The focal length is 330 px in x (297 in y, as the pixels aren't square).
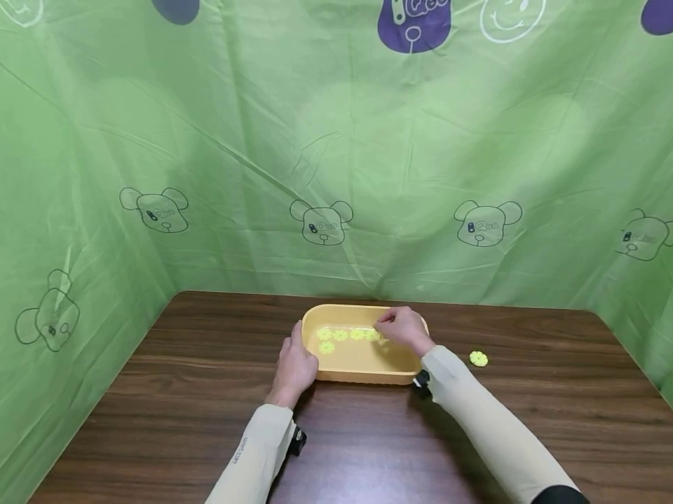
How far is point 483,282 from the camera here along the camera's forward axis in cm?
70.3

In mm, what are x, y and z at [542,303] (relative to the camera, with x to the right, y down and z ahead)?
(479, 132, 740)

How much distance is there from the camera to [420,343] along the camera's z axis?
20.54 inches

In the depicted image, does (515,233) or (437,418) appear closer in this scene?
(437,418)

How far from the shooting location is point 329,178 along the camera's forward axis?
587mm

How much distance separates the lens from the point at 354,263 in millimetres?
705

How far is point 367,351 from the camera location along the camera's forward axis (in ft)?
2.121

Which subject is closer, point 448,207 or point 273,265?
point 448,207

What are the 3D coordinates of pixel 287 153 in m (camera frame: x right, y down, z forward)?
(-0.082, -0.184, 0.553)

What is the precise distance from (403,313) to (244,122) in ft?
1.461

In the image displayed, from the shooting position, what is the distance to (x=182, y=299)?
30.54 inches

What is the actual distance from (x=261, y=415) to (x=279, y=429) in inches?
1.40

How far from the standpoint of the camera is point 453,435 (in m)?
0.515

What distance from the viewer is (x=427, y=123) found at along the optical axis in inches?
19.57

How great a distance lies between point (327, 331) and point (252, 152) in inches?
16.17

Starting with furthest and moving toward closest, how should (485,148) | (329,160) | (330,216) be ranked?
1. (330,216)
2. (329,160)
3. (485,148)

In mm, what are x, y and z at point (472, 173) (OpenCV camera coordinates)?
(229, -146, 538)

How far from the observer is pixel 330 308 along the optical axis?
26.73 inches

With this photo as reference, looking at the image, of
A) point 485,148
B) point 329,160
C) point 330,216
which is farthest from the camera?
point 330,216

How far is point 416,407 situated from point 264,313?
0.388 meters

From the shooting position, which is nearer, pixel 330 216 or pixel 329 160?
pixel 329 160

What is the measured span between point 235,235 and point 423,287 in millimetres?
430

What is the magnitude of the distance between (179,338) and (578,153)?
829mm
